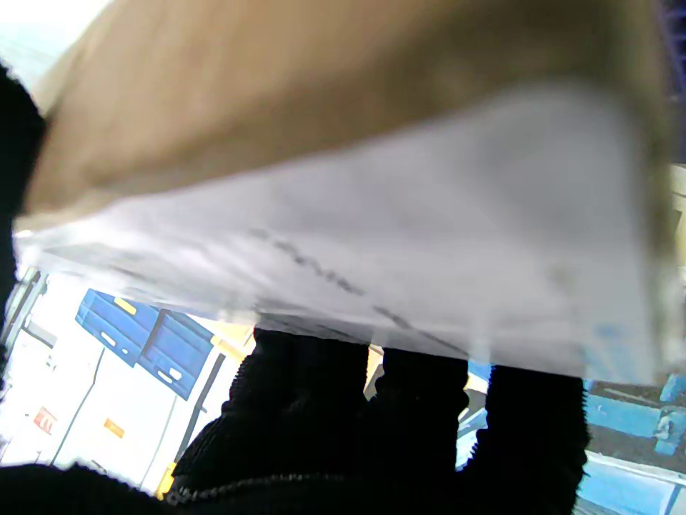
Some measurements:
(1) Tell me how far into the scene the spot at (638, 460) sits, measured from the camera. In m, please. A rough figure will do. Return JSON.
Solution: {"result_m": 0.26}
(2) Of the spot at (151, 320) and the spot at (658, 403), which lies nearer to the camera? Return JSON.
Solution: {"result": "spot at (658, 403)"}
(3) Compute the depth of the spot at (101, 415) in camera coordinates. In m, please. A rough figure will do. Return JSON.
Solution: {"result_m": 0.36}
